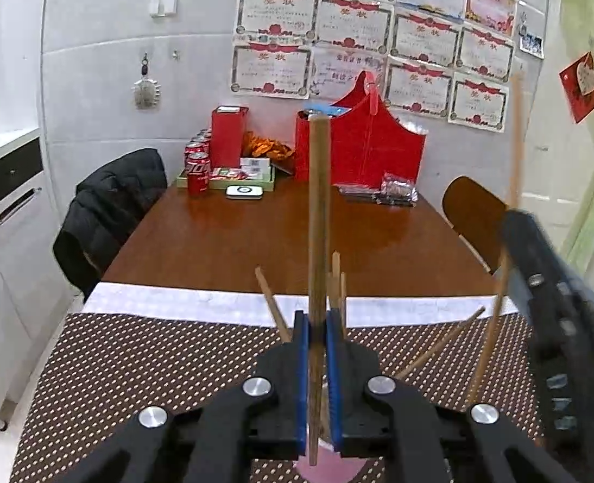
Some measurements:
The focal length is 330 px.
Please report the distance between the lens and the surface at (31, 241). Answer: Measured from the camera, the surface at (31, 241) is 106.5 cm away.
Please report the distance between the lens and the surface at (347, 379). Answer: Measured from the camera, the surface at (347, 379) is 8.4 cm away.
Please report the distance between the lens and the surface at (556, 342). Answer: Measured from the camera, the surface at (556, 342) is 7.9 cm away.
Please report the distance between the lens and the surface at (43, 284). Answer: Measured from the camera, the surface at (43, 284) is 116.3 cm away.
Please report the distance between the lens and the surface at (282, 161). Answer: Measured from the camera, the surface at (282, 161) is 107.6 cm away.
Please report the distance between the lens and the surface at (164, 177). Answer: Measured from the camera, the surface at (164, 177) is 96.4 cm away.
